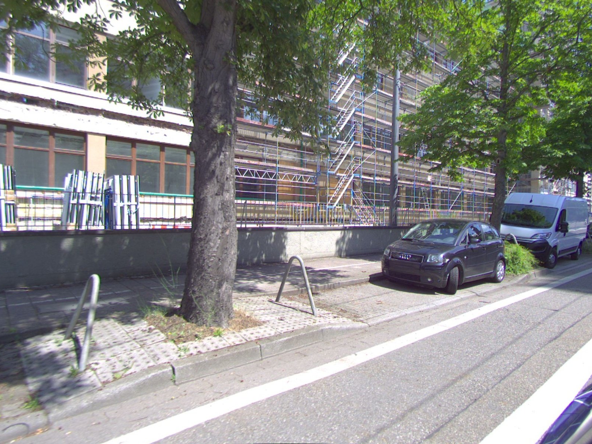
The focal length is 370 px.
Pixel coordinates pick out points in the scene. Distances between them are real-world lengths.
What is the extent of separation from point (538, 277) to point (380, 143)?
791 inches

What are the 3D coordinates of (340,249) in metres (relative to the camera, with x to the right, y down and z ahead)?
(1.48, 0.90, 12.34)

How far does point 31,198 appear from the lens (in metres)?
14.1

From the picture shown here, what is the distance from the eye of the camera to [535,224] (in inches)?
489

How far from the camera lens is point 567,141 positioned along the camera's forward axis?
55.2 ft

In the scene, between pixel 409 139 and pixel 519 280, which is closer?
pixel 519 280

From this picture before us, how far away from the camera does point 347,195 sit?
26.4 m

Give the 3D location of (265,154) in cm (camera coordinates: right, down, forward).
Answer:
(-178, -375, 2106)

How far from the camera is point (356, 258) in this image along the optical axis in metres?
11.6

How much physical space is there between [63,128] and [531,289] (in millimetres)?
16969

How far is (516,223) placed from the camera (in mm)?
12739

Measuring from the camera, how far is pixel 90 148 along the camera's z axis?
15.4m

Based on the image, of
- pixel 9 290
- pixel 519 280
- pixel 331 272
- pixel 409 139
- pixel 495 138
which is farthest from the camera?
pixel 495 138

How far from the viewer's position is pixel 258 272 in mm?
8710

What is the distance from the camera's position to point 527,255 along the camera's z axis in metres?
10.8

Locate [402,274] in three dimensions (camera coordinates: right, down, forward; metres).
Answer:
(2.31, 1.10, 8.03)

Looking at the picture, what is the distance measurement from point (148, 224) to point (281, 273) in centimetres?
322

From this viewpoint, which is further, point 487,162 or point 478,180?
point 478,180

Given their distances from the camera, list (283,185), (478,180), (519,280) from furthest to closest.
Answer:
(478,180)
(283,185)
(519,280)

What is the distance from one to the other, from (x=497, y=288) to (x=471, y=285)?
58 centimetres

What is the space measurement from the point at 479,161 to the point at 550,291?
6.90 m

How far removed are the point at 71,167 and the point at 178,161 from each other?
569cm

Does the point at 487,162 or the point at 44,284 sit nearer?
the point at 44,284
